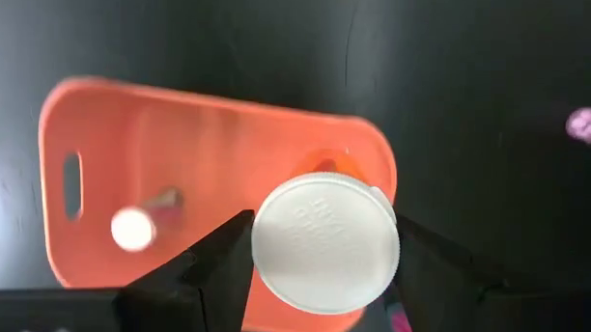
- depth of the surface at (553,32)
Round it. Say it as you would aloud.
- twenty-three centimetres
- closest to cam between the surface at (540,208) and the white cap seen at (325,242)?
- the white cap seen at (325,242)
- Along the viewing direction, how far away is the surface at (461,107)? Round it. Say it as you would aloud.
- twenty-four centimetres
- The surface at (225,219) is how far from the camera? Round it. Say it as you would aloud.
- twenty-seven centimetres
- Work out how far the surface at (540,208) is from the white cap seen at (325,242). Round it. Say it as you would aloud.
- twenty-five centimetres
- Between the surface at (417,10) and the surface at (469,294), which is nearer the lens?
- the surface at (469,294)
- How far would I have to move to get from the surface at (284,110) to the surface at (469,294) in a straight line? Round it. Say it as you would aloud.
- twenty centimetres
